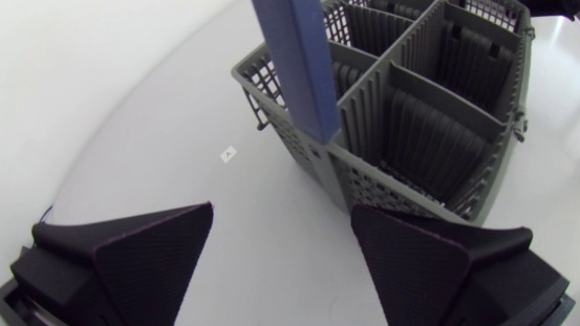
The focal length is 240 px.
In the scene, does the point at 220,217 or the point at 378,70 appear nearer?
the point at 378,70

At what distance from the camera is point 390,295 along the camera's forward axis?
0.236ft

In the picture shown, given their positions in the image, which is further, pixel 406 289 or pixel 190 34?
pixel 190 34

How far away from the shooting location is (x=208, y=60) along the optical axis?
0.385 metres

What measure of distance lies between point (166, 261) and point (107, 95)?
0.556 m

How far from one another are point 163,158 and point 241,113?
13.1cm

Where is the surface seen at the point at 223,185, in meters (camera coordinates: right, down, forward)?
(-0.070, 0.024, 0.246)

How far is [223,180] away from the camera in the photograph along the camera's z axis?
0.249 metres

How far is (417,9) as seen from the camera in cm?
14.0

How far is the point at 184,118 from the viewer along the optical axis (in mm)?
324

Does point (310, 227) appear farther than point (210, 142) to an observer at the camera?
No

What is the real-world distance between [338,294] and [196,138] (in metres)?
0.246

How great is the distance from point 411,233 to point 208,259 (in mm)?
203

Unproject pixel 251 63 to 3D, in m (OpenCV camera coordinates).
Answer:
(-0.024, -0.062, 0.138)

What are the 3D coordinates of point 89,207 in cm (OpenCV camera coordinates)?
(-36.7, 8.5, 31.7)

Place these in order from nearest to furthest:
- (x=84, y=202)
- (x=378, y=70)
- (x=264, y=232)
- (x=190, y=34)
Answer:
(x=378, y=70) < (x=264, y=232) < (x=84, y=202) < (x=190, y=34)

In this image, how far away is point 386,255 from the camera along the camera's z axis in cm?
7.8

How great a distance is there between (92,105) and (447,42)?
0.642 metres

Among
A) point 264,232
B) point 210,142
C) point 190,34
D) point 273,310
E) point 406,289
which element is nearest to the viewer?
point 406,289

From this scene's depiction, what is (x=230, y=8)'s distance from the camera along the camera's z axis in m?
0.486

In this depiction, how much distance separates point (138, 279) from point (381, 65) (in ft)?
0.448

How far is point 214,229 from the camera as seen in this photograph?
0.225 m

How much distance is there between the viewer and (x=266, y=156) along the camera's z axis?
0.808 feet
